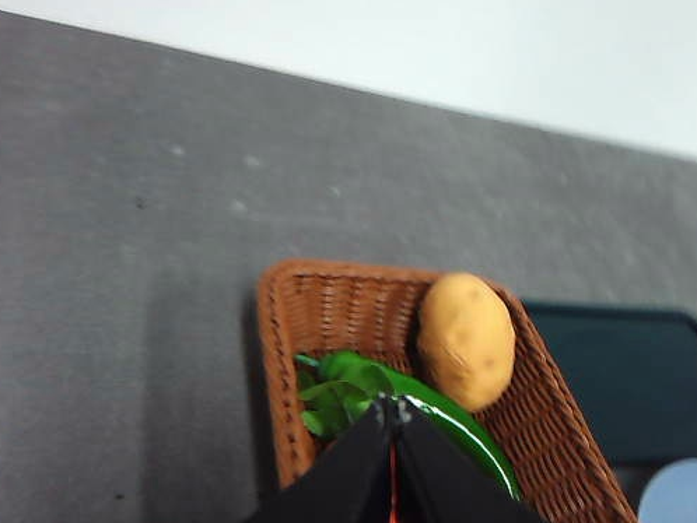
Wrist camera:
Please say distance from gripper finger tip until the tan potato at (468,336). A rough figure will do.
around 29 centimetres
Determine the left-right offset of the wicker basket at (321,308) from the fingertips. A rough figure will do.
left 5 centimetres
Let me know the depth of the green vegetable at (351,378). A rough figure will do.
around 37 centimetres
How far in the gripper's pointing direction does the wicker basket at (321,308) lie beyond the fingertips? A rough figure will do.
around 29 centimetres
Left or right: where is the green vegetable at (351,378) relative to the jaws?
left
